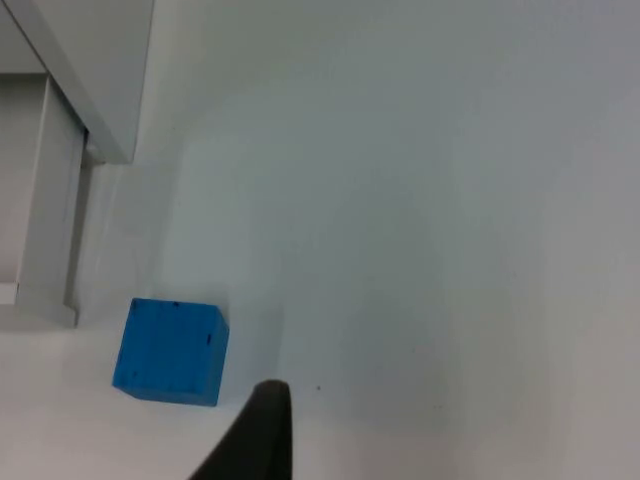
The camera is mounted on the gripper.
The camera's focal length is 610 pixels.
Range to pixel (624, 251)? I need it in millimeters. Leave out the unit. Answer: 411
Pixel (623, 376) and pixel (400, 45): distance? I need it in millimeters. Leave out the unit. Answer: 290
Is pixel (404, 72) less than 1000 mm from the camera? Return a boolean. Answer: True
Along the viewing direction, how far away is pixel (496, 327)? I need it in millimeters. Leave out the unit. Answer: 391
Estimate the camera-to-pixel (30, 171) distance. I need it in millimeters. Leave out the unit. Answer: 450
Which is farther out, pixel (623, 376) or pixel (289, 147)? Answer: pixel (289, 147)
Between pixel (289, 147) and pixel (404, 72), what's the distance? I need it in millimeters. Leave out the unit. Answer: 109
